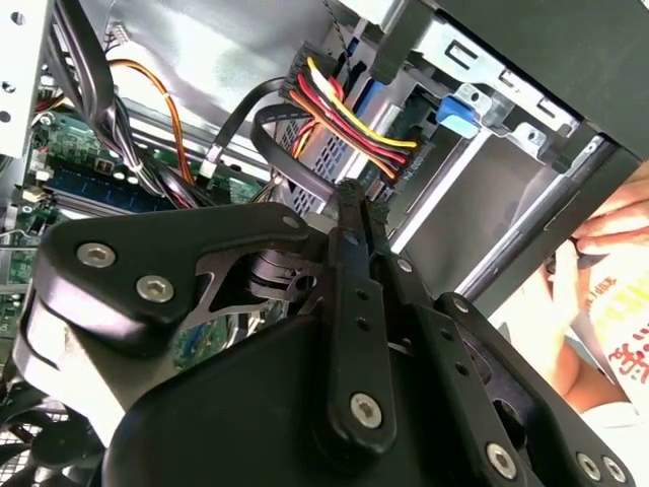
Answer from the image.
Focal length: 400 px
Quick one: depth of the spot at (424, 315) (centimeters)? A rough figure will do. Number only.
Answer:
10
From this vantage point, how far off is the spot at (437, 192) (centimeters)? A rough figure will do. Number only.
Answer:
18
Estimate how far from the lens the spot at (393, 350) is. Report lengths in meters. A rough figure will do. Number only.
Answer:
0.09
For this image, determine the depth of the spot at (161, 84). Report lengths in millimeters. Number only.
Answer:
255
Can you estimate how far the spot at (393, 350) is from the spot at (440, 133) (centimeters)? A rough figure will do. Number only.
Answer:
11
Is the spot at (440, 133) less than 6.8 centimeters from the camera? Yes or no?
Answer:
no
